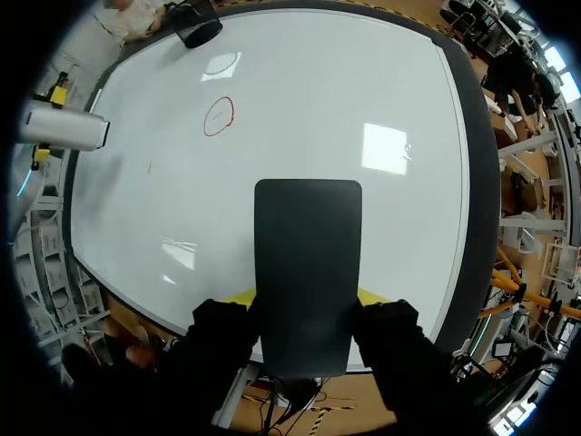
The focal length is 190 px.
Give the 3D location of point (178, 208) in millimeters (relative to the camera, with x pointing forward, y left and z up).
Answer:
(207, 157, 13)

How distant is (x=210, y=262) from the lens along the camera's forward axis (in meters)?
0.206

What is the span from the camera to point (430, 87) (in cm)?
18.6

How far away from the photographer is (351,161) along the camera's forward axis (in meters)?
0.195

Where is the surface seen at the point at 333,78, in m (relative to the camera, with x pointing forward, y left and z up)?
(0.193, -0.040, 0.178)

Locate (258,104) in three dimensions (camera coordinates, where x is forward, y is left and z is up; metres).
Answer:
(0.199, 0.053, 0.139)

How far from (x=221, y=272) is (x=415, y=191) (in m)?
0.245

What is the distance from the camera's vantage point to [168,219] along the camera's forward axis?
208 mm

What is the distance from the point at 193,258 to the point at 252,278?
81 mm

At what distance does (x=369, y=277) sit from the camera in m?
0.197

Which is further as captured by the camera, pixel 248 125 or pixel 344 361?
pixel 248 125

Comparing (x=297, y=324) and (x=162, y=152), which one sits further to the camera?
(x=162, y=152)

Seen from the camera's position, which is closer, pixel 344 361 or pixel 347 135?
pixel 344 361

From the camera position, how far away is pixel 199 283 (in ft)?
0.683

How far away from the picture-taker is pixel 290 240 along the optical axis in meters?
0.085

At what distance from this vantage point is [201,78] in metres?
0.202

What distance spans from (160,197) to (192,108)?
0.132 m

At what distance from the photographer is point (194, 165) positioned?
0.204 m

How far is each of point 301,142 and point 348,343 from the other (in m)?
0.190

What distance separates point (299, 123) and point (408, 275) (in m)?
0.216

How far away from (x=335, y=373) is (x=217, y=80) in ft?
1.122
